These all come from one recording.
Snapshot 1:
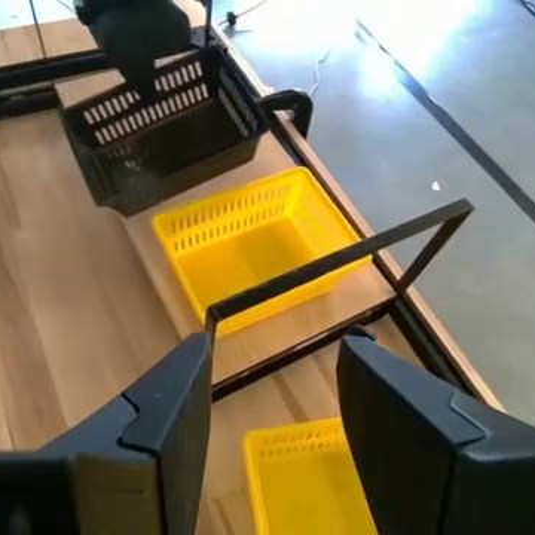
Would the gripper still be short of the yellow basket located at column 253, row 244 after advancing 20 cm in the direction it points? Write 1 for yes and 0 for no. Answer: 1
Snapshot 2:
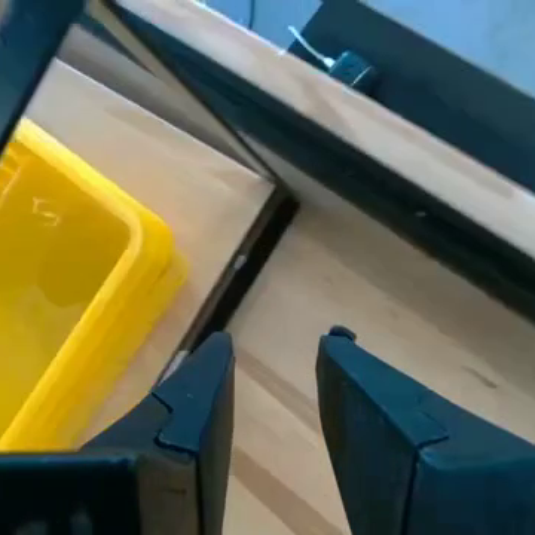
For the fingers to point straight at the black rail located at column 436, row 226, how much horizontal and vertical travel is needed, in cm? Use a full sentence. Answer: Depth aside, aligning with the black rail located at column 436, row 226 needs a move of 7.5 cm right and 0.1 cm up.
